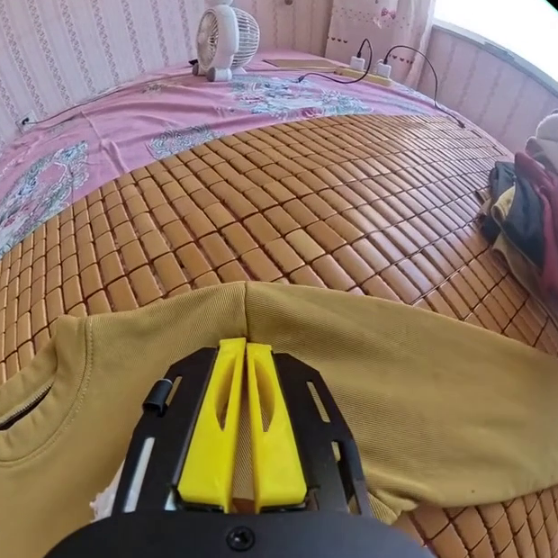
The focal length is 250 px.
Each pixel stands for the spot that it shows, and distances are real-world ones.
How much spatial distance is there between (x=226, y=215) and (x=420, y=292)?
21.4 cm

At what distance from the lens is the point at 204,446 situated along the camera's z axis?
0.061 metres

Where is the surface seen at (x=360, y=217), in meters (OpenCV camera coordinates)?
(0.093, -0.072, 0.283)

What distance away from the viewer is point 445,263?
0.257 metres

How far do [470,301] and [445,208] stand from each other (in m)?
0.157

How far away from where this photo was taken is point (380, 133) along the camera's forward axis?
1.472 ft

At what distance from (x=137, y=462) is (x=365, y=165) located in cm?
41.9

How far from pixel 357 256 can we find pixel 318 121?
35.4 cm

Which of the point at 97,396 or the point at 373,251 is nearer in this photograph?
the point at 97,396

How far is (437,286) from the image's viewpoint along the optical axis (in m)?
0.237

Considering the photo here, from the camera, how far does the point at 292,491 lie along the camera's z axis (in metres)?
0.050

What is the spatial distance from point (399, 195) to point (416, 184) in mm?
60

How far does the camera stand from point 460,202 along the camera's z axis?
13.33 inches

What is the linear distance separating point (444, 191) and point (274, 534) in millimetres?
454

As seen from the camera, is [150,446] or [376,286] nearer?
[150,446]

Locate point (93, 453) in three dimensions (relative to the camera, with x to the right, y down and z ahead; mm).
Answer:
(-135, 118, 118)

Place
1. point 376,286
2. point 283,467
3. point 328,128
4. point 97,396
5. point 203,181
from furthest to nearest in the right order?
point 328,128
point 203,181
point 376,286
point 97,396
point 283,467

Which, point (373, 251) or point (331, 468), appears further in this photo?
point (373, 251)

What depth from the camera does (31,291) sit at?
0.703 feet

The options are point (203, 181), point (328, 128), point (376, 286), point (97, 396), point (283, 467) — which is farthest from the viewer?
point (328, 128)

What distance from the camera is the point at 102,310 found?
0.648 ft

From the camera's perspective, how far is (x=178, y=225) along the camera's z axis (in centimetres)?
26.3

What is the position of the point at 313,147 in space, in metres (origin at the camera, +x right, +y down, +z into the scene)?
(0.057, -0.211, 0.383)
